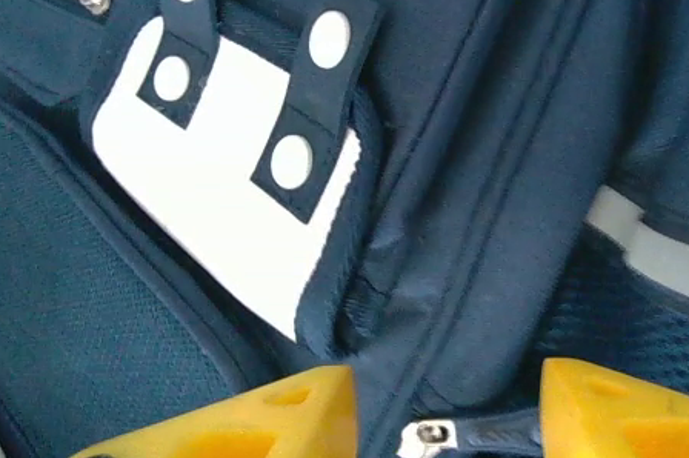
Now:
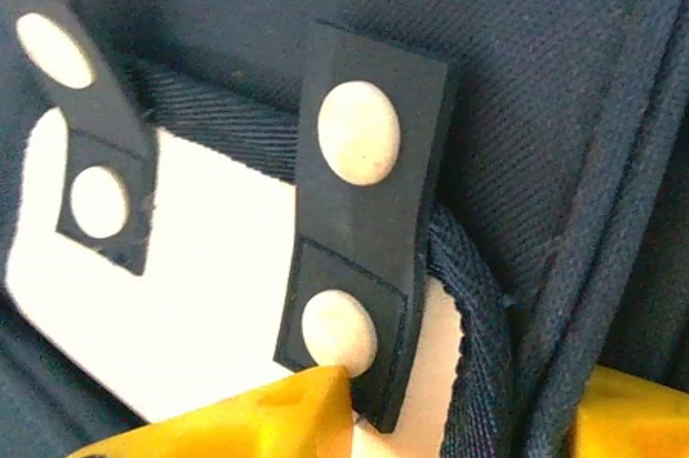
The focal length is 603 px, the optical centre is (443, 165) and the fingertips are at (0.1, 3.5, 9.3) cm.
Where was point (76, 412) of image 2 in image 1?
[117, 217]
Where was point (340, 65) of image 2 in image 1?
[328, 1]
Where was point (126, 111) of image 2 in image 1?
[207, 20]
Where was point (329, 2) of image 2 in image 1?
out of view
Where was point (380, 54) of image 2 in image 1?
out of view
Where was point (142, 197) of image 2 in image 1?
[200, 77]
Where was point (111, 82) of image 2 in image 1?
[205, 0]
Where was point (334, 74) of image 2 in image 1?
[325, 6]
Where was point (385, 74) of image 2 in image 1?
[350, 8]
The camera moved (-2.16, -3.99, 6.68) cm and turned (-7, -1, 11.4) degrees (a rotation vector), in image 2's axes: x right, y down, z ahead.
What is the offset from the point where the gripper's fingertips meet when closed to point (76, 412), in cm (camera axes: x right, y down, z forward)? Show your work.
Match in image 1: (117, 217)
Lens distortion: small
Without the rotation = (117, 217) rotated by (7, 1, -11.4) degrees = (143, 205)
Shift in y = 205 − 412 = -207 px
Pixels from centre = 205 − 165 = 40 px
Depth = (focal length × move down − pixels from centre × move ahead) / shift = (603 × (-3.99) − 40 × 6.68) / (-207) = (-2405.97 − 267.2) / (-207) = -2673.17 / (-207) = 12.9 cm
Right of the camera ≈ -8.0 cm
Down from the camera ≈ 5.4 cm
Offset = (right, down, depth) − fingertips = (-8.0, 5.4, 12.9) − (0.1, 3.5, 9.3) = (-8.1, 1.9, 3.6) cm
Between the fingers? no
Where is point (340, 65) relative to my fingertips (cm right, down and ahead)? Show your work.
Match in image 1: (328, 1)
Lens distortion: small
Without the rotation = (328, 1) rotated by (7, 1, -11.4) degrees = (296, -54)
Shift in y = -54 − 65 = -119 px
Pixels from centre = -54 − 165 = -219 px
Depth = (focal length × move down − pixels from centre × move ahead) / shift = (603 × (-3.99) − (-219) × 6.68) / (-119) = (-2405.97 − (-1462.92)) / (-119) = -943.05 / (-119) = 7.9 cm
Right of the camera = (x − centre x) × depth / focal length = (340 − 443) × 7.9 / 603 = -1.3 cm
Down from the camera = (y − centre y) × depth / focal length = (65 − 165) × 7.9 / 603 = -1.3 cm
Offset = (right, down, depth) − fingertips = (-1.3, -1.3, 7.9) − (0.1, 3.5, 9.3) = (-1.4, -4.8, -1.4) cm
Between the fingers? no
